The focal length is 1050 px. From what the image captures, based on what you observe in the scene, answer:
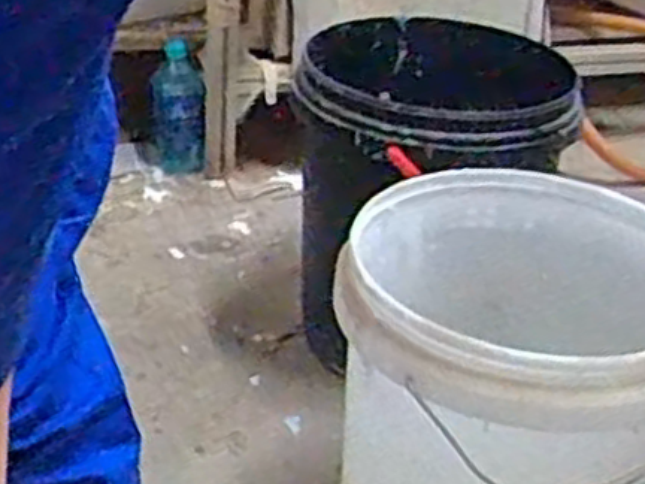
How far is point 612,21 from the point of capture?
1.94 m

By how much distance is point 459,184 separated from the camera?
972mm

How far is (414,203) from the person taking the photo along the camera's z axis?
38.32 inches

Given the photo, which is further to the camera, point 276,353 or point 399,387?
point 276,353

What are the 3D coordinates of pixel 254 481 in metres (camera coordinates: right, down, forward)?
(-0.073, 0.258, 1.117)

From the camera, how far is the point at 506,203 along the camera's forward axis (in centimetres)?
98.5

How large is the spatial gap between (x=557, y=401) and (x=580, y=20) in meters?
1.38

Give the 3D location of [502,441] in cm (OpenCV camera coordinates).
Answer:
(13.0, 14.4, 74.8)

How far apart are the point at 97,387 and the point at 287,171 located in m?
1.02

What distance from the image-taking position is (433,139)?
1083mm

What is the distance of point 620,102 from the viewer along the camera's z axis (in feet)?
6.71

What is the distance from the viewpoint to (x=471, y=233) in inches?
38.71

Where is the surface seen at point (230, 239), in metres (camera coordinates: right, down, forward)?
(-0.140, -0.003, 1.603)

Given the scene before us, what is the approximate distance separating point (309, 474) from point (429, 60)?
0.55 meters

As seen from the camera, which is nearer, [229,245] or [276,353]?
[276,353]

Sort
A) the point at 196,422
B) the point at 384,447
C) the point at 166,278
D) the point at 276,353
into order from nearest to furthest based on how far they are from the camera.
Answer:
1. the point at 384,447
2. the point at 196,422
3. the point at 276,353
4. the point at 166,278

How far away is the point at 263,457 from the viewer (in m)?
1.15

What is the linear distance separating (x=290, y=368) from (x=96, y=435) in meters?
0.67

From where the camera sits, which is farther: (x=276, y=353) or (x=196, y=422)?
(x=276, y=353)

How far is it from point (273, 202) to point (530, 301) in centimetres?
73.4

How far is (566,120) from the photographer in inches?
45.75

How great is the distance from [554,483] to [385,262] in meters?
0.30

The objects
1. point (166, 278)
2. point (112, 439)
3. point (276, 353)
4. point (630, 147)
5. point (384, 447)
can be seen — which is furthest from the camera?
point (630, 147)
